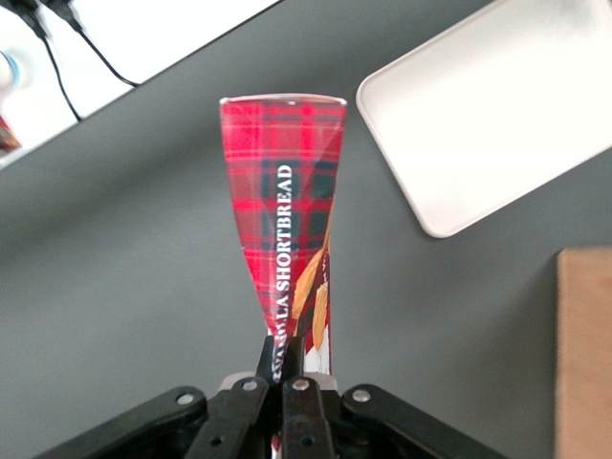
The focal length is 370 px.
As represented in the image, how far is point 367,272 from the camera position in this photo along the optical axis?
0.57m

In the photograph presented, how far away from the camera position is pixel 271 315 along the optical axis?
132mm

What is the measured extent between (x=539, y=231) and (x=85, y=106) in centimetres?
71.4

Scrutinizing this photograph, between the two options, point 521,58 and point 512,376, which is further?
point 512,376

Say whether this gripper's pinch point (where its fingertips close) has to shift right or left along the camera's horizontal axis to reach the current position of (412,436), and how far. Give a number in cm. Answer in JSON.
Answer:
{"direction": "right", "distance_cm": 3.7}

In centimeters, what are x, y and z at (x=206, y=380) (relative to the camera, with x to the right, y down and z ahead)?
(-16.6, 23.5, 59.6)

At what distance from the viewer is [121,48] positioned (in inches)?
21.38

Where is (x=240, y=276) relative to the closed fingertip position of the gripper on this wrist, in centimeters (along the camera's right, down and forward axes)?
(-9.4, 1.3, 41.4)

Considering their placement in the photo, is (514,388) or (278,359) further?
(514,388)

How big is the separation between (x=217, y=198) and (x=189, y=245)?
85 mm

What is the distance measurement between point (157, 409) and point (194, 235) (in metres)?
0.49

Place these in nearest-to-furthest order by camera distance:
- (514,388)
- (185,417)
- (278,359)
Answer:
(185,417)
(278,359)
(514,388)

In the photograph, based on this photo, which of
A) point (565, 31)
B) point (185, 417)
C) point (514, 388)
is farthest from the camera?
point (514, 388)

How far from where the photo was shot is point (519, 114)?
0.55 metres

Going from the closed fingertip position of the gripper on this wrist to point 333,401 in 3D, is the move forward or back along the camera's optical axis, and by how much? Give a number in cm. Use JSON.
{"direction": "back", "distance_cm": 4.9}

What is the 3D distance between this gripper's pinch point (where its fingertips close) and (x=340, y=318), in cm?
43.2

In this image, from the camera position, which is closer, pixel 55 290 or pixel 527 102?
pixel 527 102

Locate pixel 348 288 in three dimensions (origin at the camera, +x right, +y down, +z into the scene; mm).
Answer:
(62, 84, 577)

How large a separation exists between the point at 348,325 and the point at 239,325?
172mm

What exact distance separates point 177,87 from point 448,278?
50.3 centimetres

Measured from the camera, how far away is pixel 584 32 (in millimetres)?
533

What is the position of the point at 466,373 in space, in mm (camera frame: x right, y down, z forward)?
(252, 222, 591)

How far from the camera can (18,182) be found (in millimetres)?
565

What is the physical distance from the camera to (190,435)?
10.5 centimetres

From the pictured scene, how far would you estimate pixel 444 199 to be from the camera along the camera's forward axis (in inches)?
22.01

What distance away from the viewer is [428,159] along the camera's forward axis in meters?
0.55

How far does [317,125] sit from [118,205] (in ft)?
1.75
